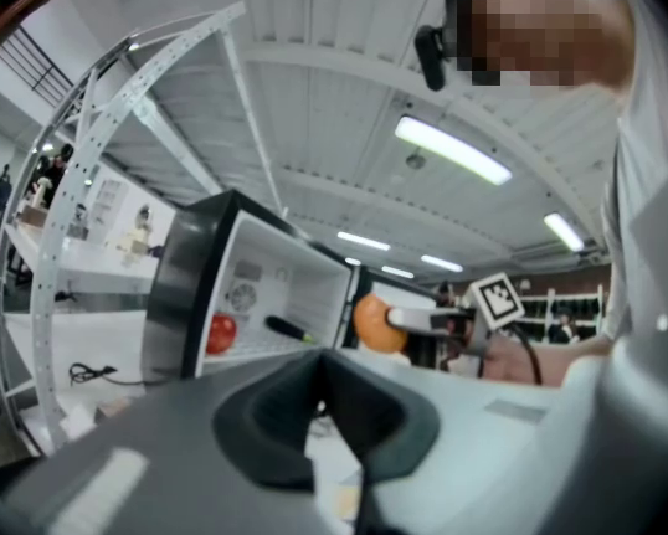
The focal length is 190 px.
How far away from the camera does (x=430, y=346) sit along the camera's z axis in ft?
0.83

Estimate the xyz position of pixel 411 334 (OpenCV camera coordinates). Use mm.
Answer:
(118, 102, 269)

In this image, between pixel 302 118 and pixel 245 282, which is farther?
pixel 302 118

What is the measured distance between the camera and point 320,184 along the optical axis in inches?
109.87

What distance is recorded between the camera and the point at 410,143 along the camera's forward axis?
1.74 meters

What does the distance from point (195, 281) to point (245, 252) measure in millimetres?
273

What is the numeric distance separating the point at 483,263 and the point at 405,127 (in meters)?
4.73

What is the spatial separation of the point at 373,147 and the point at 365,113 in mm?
469

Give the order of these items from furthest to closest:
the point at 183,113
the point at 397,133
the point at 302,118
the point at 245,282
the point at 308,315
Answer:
the point at 302,118, the point at 397,133, the point at 183,113, the point at 308,315, the point at 245,282

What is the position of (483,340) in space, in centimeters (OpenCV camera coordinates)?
(18.0, 8.9, 18.9)

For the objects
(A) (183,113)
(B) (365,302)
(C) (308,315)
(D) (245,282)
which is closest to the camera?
(B) (365,302)

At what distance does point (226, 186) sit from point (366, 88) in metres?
1.57

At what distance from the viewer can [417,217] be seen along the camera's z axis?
10.144 ft

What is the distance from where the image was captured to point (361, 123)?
163.2 cm

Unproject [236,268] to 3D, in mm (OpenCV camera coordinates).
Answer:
(-253, 5, 450)

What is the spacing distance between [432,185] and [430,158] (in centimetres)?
54.0

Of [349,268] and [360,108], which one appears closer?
[349,268]

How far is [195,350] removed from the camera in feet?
0.65

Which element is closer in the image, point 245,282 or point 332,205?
point 245,282

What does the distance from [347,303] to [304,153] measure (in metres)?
2.46

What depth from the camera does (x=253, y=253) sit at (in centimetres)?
48.7

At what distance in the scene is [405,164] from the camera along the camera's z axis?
2.10 meters

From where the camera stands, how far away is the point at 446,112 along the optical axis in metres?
1.06
